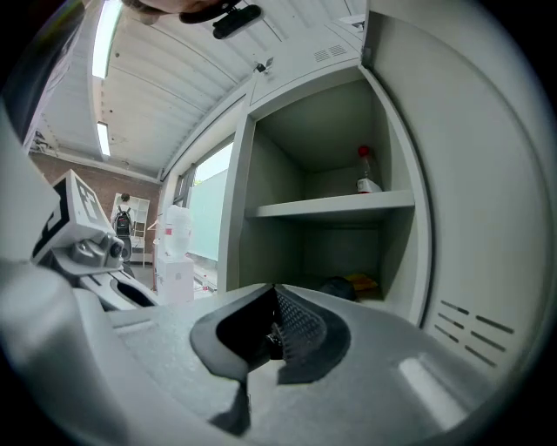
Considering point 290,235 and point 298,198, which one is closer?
point 290,235

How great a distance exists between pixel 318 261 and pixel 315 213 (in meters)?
0.36

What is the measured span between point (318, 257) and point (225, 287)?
39.8 cm

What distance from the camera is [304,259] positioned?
535mm

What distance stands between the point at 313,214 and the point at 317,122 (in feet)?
0.82

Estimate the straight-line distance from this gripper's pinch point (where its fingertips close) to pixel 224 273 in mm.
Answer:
131

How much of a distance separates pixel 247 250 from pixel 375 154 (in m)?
0.45

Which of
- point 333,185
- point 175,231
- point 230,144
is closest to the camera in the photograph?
point 333,185

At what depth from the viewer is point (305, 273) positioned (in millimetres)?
519

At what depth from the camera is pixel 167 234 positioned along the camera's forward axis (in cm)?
96.9

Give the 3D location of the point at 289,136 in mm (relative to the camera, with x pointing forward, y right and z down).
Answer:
(338, 34, -242)

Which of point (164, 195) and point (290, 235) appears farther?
point (164, 195)

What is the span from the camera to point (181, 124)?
1655 millimetres

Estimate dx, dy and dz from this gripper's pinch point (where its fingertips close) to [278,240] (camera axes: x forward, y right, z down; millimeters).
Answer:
(267, 11, 4)

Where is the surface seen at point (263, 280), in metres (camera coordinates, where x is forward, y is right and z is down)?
(0.312, -0.036, 0.149)

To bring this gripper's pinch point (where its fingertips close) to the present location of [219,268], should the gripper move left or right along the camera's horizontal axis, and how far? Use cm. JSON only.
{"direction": "left", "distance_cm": 9.4}

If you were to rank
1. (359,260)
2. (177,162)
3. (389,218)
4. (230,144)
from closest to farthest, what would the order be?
(389,218) < (359,260) < (230,144) < (177,162)

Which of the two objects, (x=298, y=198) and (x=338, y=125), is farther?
(x=298, y=198)

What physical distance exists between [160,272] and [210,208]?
1115 mm

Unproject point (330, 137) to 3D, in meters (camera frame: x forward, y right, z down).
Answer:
(0.327, 0.152, -0.241)

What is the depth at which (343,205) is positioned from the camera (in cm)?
17.1

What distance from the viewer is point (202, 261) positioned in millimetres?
1839

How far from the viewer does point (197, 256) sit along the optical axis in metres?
1.94

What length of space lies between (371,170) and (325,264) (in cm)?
36.9

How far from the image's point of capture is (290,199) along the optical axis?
1.468ft

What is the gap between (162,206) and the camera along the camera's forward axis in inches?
105.55

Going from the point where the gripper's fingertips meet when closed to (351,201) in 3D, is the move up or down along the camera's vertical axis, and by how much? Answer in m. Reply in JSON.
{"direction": "up", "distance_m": 0.079}
